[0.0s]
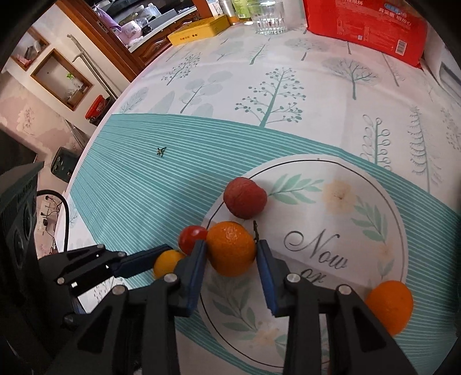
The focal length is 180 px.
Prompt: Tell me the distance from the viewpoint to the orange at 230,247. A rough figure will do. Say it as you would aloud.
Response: One hundred twelve millimetres.

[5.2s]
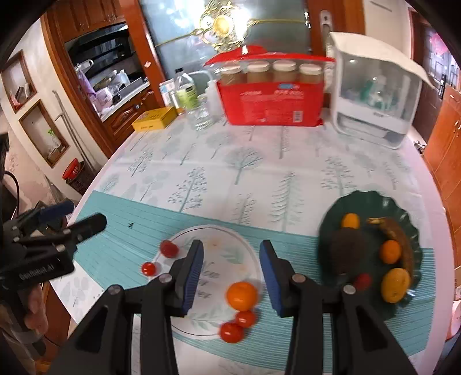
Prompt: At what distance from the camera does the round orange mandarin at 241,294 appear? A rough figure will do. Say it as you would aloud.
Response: Two hundred eight millimetres.

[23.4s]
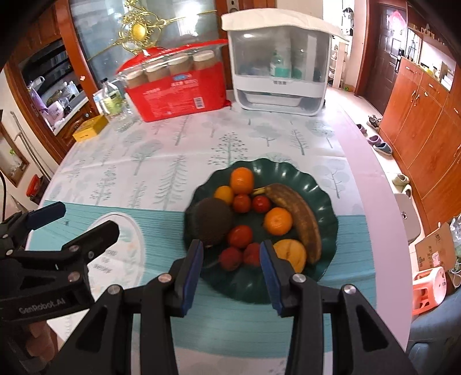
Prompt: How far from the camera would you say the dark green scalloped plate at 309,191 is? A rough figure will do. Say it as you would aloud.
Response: Two hundred seventy-eight millimetres.

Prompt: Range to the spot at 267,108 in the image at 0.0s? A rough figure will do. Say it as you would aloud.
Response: One hundred eighty-four millimetres.

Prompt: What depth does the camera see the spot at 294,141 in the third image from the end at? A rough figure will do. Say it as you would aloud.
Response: One hundred sixty millimetres.

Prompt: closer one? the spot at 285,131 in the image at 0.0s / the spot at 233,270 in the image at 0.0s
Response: The spot at 233,270 in the image at 0.0s.

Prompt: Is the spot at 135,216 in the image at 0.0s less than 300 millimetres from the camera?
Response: Yes.

